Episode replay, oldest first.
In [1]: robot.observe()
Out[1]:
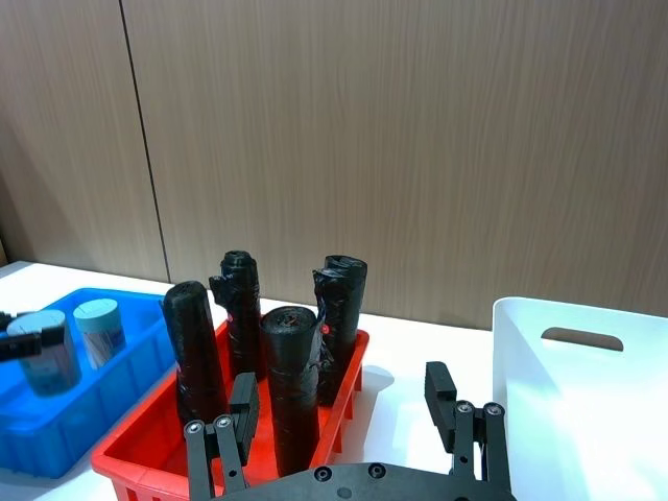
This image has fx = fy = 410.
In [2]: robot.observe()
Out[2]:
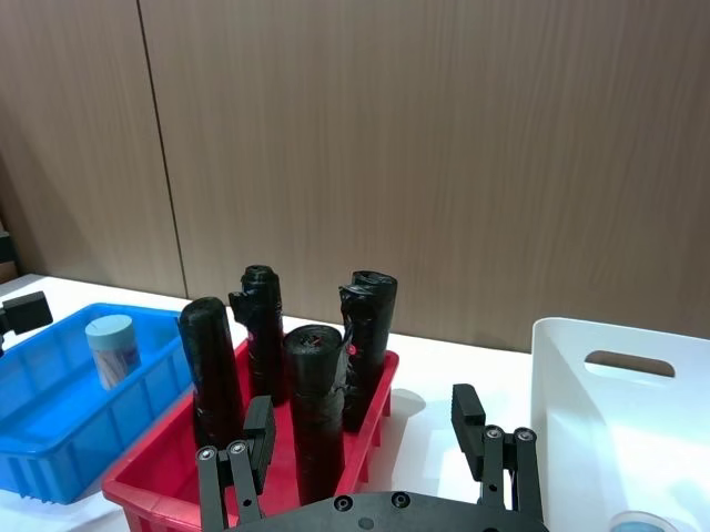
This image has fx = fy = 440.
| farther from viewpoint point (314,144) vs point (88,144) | point (88,144) |
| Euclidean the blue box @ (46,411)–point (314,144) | 46cm |
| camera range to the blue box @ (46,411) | 49cm |
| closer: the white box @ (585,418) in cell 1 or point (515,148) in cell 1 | the white box @ (585,418) in cell 1 |
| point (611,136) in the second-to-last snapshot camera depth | 48cm |
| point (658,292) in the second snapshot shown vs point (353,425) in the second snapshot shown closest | point (353,425) in the second snapshot shown |
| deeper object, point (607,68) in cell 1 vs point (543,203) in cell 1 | point (543,203) in cell 1 |
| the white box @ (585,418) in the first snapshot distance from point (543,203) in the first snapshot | 26cm |
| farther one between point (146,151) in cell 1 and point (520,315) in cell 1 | point (146,151) in cell 1 |
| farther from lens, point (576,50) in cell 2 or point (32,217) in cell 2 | point (32,217) in cell 2 |
